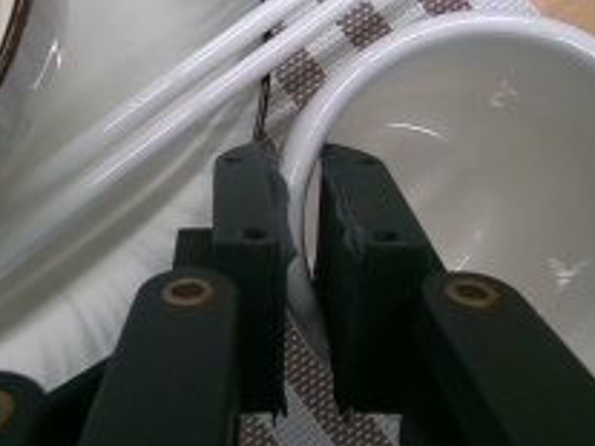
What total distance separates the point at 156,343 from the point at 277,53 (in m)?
0.084

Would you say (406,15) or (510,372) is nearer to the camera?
(510,372)

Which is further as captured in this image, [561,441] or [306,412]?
[306,412]

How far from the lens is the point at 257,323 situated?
0.252 feet

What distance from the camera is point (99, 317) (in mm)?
141

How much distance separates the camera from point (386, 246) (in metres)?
0.070

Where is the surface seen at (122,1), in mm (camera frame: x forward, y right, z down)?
(155, -45, -57)

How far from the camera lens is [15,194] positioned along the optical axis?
11.9cm

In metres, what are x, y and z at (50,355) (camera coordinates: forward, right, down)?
(0.138, -0.056, 0.030)

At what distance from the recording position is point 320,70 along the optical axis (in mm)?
168

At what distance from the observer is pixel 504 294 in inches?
2.62

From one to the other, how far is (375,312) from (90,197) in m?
0.071

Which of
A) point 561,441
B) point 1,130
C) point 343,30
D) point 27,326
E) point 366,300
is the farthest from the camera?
point 343,30

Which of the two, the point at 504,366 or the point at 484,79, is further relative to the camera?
the point at 484,79

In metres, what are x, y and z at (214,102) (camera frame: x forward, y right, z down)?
(0.126, -0.017, -0.025)

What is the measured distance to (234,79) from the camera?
0.415 feet

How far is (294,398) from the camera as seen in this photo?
0.158m

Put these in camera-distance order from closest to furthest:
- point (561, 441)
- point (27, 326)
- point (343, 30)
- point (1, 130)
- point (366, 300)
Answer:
point (561, 441) < point (366, 300) < point (1, 130) < point (27, 326) < point (343, 30)

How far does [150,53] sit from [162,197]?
3.7 centimetres

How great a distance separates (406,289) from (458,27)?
4.1 cm

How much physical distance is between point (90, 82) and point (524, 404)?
0.135 metres

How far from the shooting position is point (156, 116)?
4.98 inches
